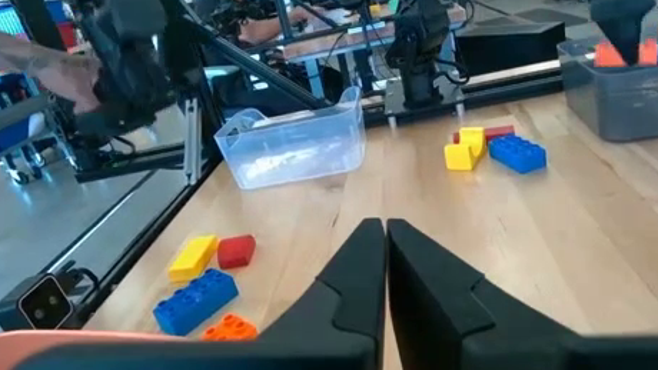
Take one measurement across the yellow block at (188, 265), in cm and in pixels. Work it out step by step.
Physical size ≈ 5.6 cm
Edge pixels: (177, 282), (208, 235)
Apparent size = √((208 - 177)² + (282 - 235)²) = 56 px
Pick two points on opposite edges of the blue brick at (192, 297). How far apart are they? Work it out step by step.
Physical size ≈ 3.2 cm
Edge pixels: (185, 287), (207, 317)
Apparent size = √((207 - 185)² + (317 - 287)²) = 37 px
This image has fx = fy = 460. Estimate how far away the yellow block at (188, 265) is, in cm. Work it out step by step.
Depth = focal length · physical size / apparent size = 460 · 5.6 / 56 = 46.0 cm
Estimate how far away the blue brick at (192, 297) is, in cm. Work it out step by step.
Depth = focal length · physical size / apparent size = 460 · 3.2 / 37 = 39.8 cm
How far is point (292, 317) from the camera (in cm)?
6.3
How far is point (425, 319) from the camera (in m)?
0.08
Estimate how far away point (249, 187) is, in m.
0.63
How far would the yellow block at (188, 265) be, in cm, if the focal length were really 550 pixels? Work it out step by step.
Depth = focal length · physical size / apparent size = 550 · 5.6 / 56 = 55.0 cm
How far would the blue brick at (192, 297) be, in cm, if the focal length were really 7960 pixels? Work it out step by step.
Depth = focal length · physical size / apparent size = 7960 · 3.2 / 37 = 688.4 cm
